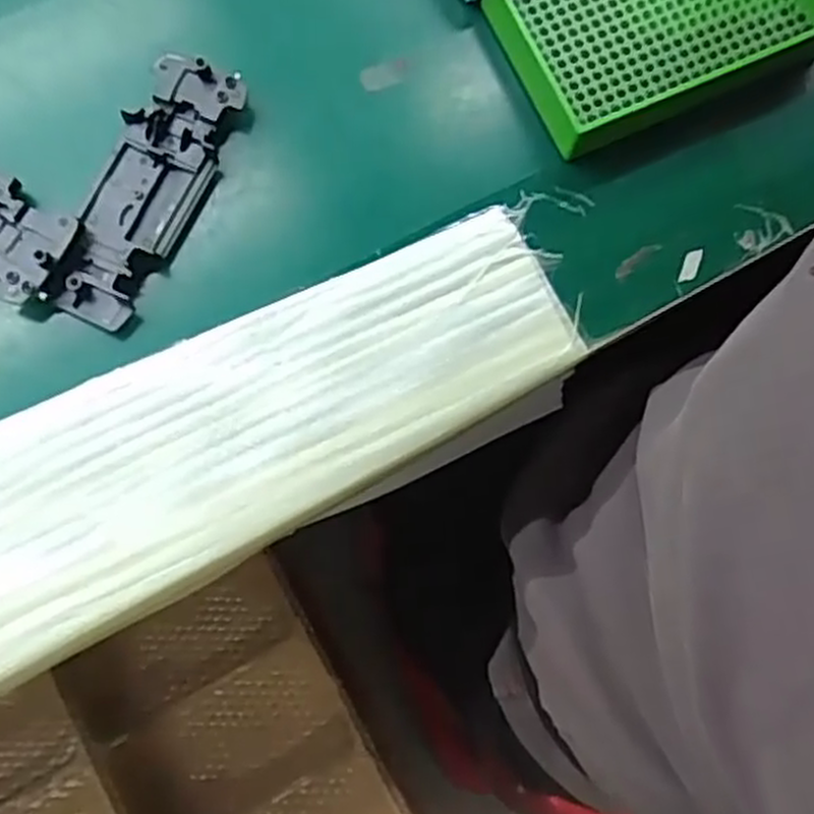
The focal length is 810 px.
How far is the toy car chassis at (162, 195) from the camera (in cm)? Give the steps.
Edges: (202, 58), (91, 325)
Real size ≈ 12.7 cm
Size in pixels = √((202 - 91)² + (325 - 58)²) = 289 px
Distance from the camera = focal length × real size / size in pixels = 810 × 12.7 / 289 = 35.6 cm
